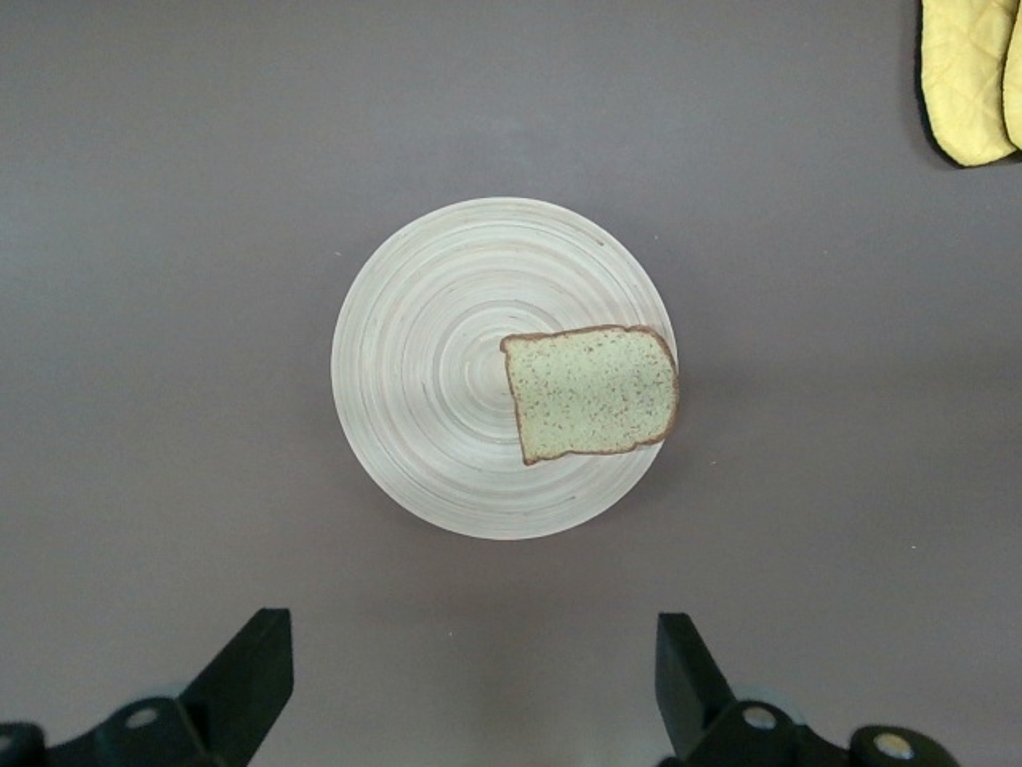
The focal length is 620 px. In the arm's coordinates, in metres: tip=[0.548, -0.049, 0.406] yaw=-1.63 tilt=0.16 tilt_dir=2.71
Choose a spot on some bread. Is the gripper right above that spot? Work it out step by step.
Bread: pixel (591, 392)
Spot straight below the gripper: (529, 358)
Error right in the image ≈ 0.053 m
Error up in the image ≈ -0.027 m
Image right, in the arm's axes = (cos(yaw), sin(yaw)) = (cos(-1.63), sin(-1.63)) = (-0.059, -0.998)
Image up, in the arm's axes = (-sin(yaw), cos(yaw)) = (0.998, -0.059)
Move = error right × image right + error up × image up = 0.053 × (-0.059, -0.998) + (-0.027) × (0.998, -0.059) = (-0.030, -0.051) m
Target = tip + move = (0.548, -0.049) + (-0.030, -0.051) = (0.518, -0.100) m
Length of the move = √((-0.030)² + (-0.051)²) = 0.059 m
Lined up (within 0.02 m)? 0.059 ≥ 0.02, so no
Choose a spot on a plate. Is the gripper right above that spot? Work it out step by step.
Plate: pixel (423, 368)
Spot straight below the gripper: (529, 358)
Error right in the image ≈ -0.096 m
Error up in the image ≈ -0.011 m
Image right, in the arm's axes = (cos(yaw), sin(yaw)) = (cos(-1.63), sin(-1.63)) = (-0.059, -0.998)
Image up, in the arm's axes = (-sin(yaw), cos(yaw)) = (0.998, -0.059)
Move = error right × image right + error up × image up = -0.096 × (-0.059, -0.998) + (-0.011) × (0.998, -0.059) = (-0.005, 0.096) m
Target = tip + move = (0.548, -0.049) + (-0.005, 0.096) = (0.543, 0.047) m
Length of the move = √((-0.005)² + 0.096²) = 0.096 m
Lined up (within 0.02 m)? 0.096 ≥ 0.02, so no
